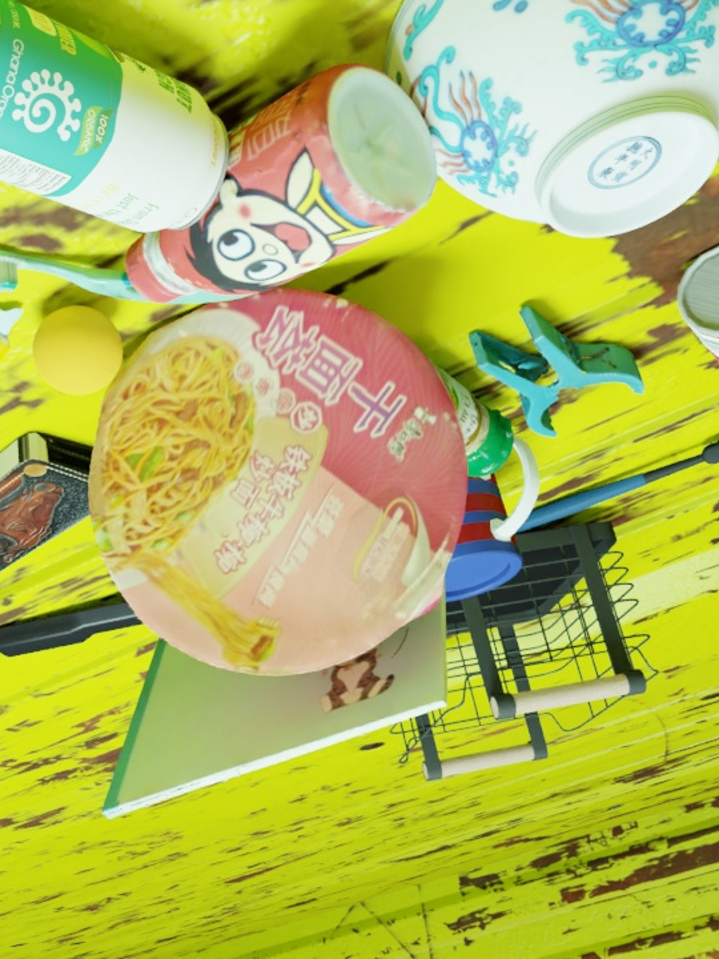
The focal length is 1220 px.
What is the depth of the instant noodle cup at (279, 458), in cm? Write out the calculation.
Edge pixels: (277, 289), (277, 674)
Actual size: about 18.7 cm
Size in pixels = 674 - 289 = 385 px
Distance = focal length * actual size / size in pixels = 1220 * 18.7 / 385 = 59.3 cm
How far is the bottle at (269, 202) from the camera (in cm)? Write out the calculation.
Edge pixels: (127, 278), (420, 115)
Actual size: about 12.9 cm
Size in pixels = sqrt((420 - 127)^2 + (278 - 115)^2) = 335 px
Distance = focal length * actual size / size in pixels = 1220 * 12.9 / 335 = 47.0 cm
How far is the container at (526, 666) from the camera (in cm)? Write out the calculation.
Edge pixels: (405, 736), (646, 681)
Actual size: about 19.3 cm
Size in pixels = sqrt((646 - 405)^2 + (736 - 681)^2) = 247 px
Distance = focal length * actual size / size in pixels = 1220 * 19.3 / 247 = 95.3 cm
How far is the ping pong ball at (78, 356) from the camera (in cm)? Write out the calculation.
Edge pixels: (32, 350), (123, 350)
Actual size: about 4.1 cm
Size in pixels = 123 - 32 = 91 px
Distance = focal length * actual size / size in pixels = 1220 * 4.1 / 91 = 55.0 cm
